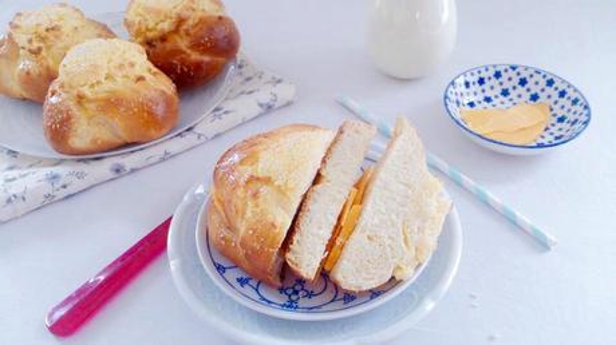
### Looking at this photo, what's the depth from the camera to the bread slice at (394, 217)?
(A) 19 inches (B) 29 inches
A

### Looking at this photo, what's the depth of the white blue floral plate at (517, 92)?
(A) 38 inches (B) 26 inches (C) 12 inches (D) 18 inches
B

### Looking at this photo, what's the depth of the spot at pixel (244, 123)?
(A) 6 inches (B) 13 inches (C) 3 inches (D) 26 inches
D

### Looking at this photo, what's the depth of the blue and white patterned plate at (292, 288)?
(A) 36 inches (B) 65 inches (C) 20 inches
C

